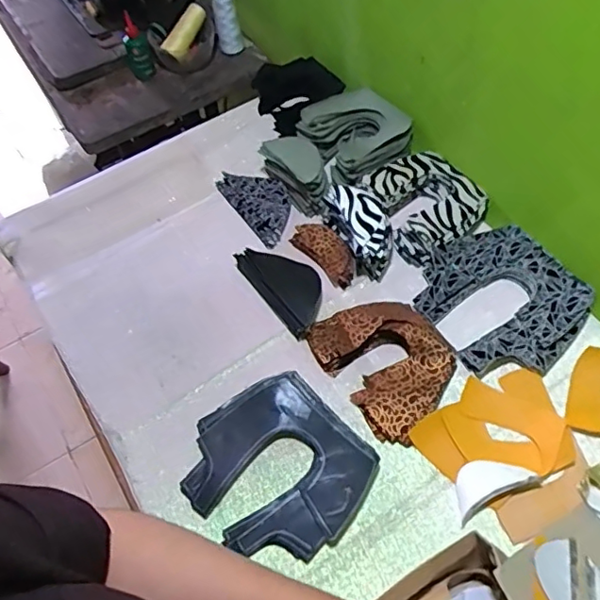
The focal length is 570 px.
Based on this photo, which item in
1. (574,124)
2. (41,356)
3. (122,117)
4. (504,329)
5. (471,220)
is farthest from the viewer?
(41,356)

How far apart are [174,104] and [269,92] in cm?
18.9

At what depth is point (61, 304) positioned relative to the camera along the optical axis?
0.816 metres

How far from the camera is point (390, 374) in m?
0.684

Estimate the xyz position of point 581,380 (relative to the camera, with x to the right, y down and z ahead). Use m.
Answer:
(0.340, 0.097, 0.683)

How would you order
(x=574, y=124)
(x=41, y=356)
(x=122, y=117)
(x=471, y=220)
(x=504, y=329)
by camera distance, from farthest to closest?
1. (x=41, y=356)
2. (x=122, y=117)
3. (x=471, y=220)
4. (x=504, y=329)
5. (x=574, y=124)

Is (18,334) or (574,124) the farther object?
(18,334)

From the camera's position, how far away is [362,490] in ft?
1.999

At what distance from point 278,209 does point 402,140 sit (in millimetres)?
217

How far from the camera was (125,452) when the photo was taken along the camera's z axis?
0.682 meters

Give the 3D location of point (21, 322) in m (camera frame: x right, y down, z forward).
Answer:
(-0.851, 0.068, 1.728)

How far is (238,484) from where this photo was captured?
2.136 ft

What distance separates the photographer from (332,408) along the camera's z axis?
678 millimetres

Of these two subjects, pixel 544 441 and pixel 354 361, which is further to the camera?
pixel 354 361

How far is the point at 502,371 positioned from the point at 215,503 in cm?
38.1

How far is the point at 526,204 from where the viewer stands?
754 millimetres

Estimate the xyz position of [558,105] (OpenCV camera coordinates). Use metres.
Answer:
(0.290, -0.219, 0.637)

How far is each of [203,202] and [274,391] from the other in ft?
1.204

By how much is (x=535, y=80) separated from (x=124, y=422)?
63.3cm

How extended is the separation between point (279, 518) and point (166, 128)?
0.732 meters

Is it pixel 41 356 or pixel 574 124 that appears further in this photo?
pixel 41 356

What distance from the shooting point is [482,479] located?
2.032ft

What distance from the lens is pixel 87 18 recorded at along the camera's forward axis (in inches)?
46.45
